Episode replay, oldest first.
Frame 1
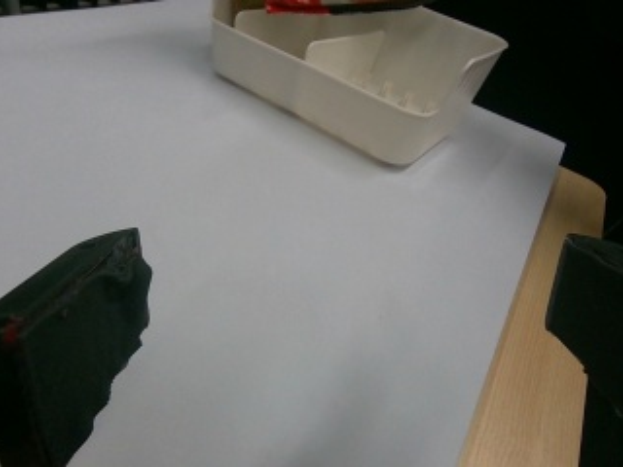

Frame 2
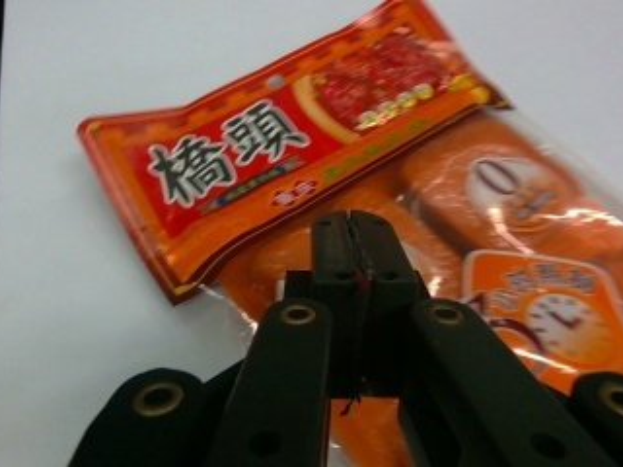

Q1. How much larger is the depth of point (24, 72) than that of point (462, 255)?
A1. The additional distance from the camera to point (24, 72), beyond point (462, 255), is 7.9 cm.

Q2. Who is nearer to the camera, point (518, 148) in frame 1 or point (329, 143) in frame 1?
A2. Looking at point (518, 148) in frame 1 and point (329, 143) in frame 1, the camera sits closer to point (329, 143) in frame 1.

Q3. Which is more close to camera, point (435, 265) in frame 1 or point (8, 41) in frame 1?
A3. When point (435, 265) in frame 1 and point (8, 41) in frame 1 are compared by distance to the camera, the closer is point (435, 265) in frame 1.

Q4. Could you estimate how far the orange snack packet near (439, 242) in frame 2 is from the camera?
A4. The distance between the camera and the orange snack packet near (439, 242) in frame 2 comes out to 15.0 cm.

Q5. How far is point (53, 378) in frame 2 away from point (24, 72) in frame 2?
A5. The Euclidean distance from point (53, 378) in frame 2 to point (24, 72) in frame 2 measures 17.5 cm.

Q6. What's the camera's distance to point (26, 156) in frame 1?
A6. Along the camera's viewing axis, point (26, 156) in frame 1 is 25.4 cm out.

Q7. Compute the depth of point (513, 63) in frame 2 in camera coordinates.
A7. The distance between the lens and point (513, 63) in frame 2 is 24.3 cm.

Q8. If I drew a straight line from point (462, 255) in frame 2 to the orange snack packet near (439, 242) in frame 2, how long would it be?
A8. The distance of point (462, 255) in frame 2 from the orange snack packet near (439, 242) in frame 2 is about 0.9 cm.

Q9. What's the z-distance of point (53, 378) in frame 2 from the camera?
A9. Point (53, 378) in frame 2 is at a depth of 13.8 cm.

